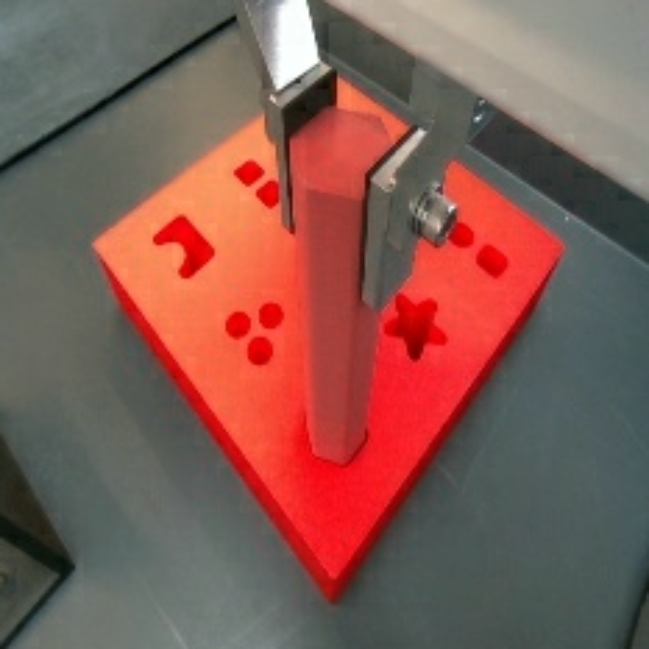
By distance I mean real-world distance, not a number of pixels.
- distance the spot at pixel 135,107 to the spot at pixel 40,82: 8.4 centimetres
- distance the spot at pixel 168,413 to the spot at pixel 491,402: 22.0 centimetres
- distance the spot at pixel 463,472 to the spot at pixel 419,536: 4.4 centimetres
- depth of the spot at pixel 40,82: 41.0 centimetres
